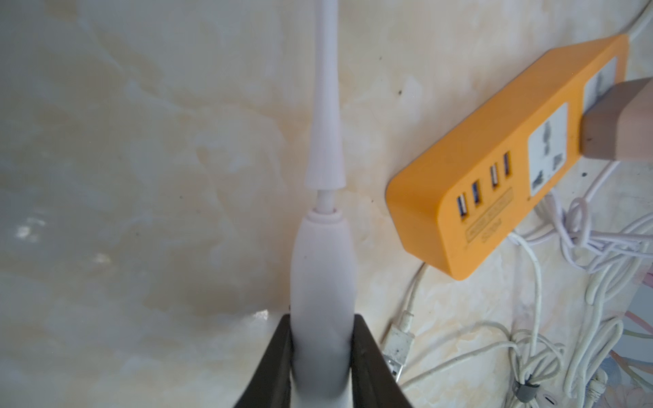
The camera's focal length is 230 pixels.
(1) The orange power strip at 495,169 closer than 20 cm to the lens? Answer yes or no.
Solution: yes
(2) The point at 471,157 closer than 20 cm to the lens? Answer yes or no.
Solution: yes
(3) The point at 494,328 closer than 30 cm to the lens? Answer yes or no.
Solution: yes
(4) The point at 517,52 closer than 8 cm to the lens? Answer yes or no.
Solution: no
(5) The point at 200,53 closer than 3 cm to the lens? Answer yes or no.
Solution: no
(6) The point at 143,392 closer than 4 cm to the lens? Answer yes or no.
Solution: no
